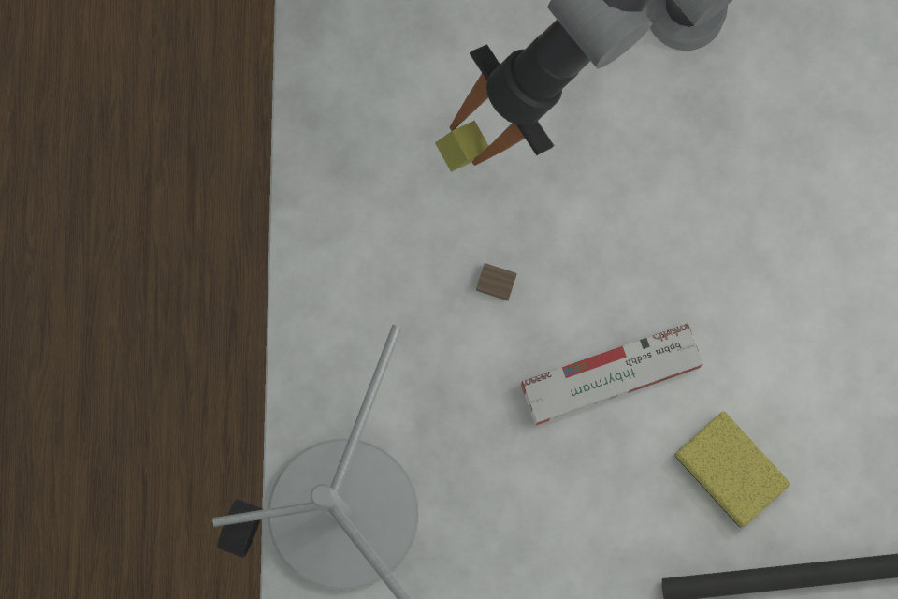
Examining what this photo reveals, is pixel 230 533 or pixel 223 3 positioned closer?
pixel 230 533

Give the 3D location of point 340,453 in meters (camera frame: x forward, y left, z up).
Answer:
(2.118, 0.115, -0.163)

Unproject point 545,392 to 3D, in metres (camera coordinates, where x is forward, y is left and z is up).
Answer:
(2.106, -0.102, -0.098)

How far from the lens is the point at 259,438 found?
3032mm

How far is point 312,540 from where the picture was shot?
210.4 cm

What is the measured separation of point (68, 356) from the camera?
3.053 meters

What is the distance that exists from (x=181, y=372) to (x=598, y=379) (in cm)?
109.8

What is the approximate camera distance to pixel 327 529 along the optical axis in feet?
6.910

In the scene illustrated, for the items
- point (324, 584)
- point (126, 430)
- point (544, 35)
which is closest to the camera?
point (544, 35)

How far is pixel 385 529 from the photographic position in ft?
6.908

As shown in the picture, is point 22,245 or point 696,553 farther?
point 22,245

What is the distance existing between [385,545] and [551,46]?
58.4 cm

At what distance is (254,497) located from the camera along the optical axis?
301.8 cm

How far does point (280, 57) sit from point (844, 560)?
0.815m

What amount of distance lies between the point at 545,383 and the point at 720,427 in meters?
0.190

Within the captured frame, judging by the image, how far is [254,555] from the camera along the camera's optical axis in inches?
118.29

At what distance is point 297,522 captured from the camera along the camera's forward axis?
6.914 ft

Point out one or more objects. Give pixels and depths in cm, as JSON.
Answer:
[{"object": "block", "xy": [496, 282], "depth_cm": 214.4}]
